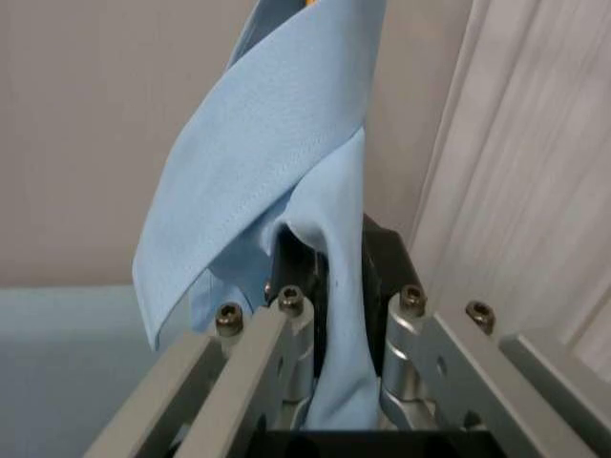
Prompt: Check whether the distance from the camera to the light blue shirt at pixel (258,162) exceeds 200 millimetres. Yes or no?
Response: no

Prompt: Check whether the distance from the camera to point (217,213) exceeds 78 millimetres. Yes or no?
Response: yes

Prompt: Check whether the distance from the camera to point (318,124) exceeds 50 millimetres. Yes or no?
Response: yes

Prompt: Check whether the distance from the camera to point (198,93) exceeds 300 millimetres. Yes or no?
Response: yes

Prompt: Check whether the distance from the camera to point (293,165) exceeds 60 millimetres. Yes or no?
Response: yes

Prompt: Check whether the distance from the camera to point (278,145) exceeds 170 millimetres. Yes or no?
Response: no

